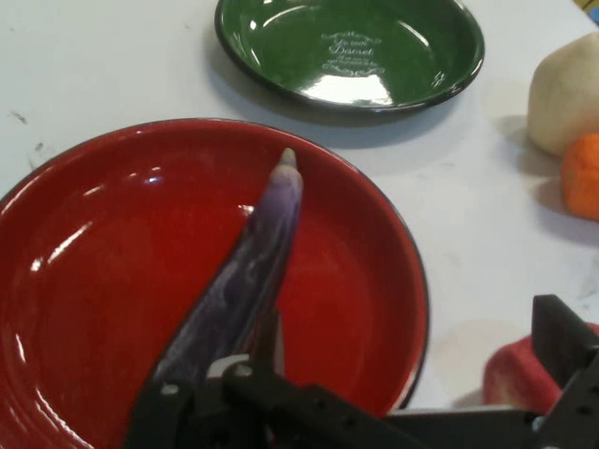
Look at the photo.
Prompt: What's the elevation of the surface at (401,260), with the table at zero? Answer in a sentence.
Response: The surface at (401,260) is 1.2 inches above the table.

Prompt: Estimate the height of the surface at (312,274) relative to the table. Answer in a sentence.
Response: Measured up from the table, the surface at (312,274) is at 0.0 inches.

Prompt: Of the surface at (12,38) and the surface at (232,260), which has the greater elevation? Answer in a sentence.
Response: Of the surface at (12,38) and the surface at (232,260), the surface at (232,260) is higher.

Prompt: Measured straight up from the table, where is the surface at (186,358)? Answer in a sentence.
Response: The surface at (186,358) is 1.4 inches above the table.

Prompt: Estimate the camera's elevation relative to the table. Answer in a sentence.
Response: The lens's height over the table is 11.3 inches.

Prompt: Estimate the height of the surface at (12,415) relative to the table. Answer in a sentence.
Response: Measured up from the table, the surface at (12,415) is at 0.6 inches.

